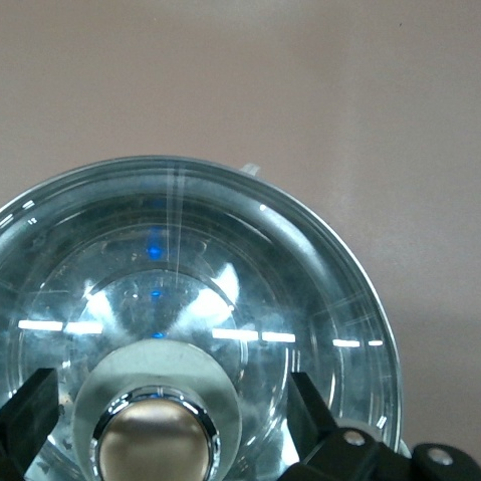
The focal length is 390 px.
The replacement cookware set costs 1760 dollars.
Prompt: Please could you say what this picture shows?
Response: It shows a close view of a transparent glass lid with a knob, between black gripper fingers, against a plain brownish surface.

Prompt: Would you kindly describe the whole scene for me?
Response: A round, clear glass lid with a shiny rim and a metallic knob takes up the lower part of the view, with bright light reflections across it. Two black gripper fingers reach in from the bottom on either side of the knob. The background is a plain beige-brown surface.

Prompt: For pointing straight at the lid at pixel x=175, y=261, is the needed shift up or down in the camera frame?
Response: Up.

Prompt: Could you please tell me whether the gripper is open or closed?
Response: The gripper is open, with its two black fingers held apart.

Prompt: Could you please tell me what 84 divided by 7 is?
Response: It is 12.

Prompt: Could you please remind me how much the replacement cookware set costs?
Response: It costs 1760 dollars.

